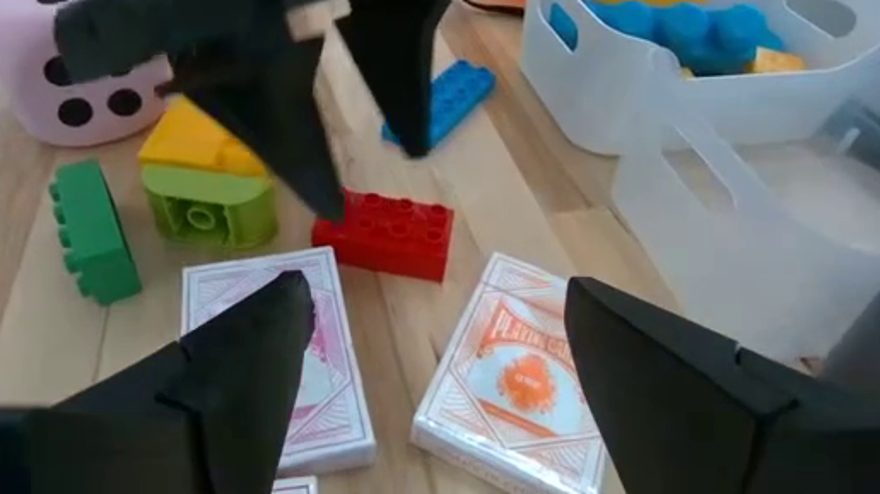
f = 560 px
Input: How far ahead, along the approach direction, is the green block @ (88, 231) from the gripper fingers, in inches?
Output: Still 4.7 in.
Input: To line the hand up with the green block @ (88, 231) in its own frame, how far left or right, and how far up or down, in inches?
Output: Go 5.4 in to the left and 1.5 in down.
